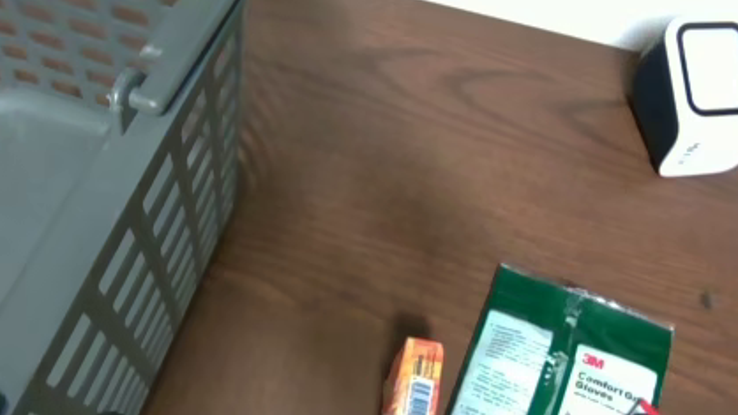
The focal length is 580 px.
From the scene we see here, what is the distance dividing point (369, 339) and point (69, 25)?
300mm

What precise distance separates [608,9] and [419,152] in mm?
251

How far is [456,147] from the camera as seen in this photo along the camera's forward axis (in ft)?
1.717

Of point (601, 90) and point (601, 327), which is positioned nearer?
point (601, 327)

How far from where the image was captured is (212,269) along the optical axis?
0.440m

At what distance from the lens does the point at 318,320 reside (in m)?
0.430

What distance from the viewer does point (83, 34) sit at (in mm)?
389

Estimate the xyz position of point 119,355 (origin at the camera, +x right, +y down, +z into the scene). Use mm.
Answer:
(-114, 68, 257)

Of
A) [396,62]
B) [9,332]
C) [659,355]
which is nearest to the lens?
[9,332]

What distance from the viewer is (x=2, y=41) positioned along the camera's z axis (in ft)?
1.354

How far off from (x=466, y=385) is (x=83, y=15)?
0.359m

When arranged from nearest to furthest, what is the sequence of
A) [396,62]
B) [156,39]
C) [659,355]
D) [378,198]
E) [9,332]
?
1. [9,332]
2. [156,39]
3. [659,355]
4. [378,198]
5. [396,62]

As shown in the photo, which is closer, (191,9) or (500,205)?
(191,9)

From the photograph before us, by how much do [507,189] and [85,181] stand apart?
15.59 inches

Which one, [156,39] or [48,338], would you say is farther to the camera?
[156,39]

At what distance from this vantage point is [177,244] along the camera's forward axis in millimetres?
293

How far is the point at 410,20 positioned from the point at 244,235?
289mm

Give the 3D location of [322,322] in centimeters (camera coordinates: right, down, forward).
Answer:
(-3.5, 8.7, 43.0)

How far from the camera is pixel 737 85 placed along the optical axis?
1.650ft

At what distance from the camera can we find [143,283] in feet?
0.835

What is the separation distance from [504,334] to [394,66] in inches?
10.94

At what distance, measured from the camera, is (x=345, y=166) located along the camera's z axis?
50.0cm

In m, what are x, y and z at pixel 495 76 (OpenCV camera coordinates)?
(0.124, -0.127, 0.571)
